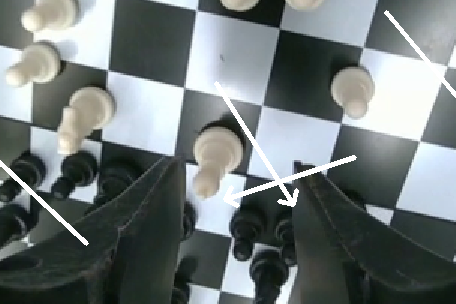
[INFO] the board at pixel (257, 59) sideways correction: Right by 0.7cm.
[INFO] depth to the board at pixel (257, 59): 19.5cm.
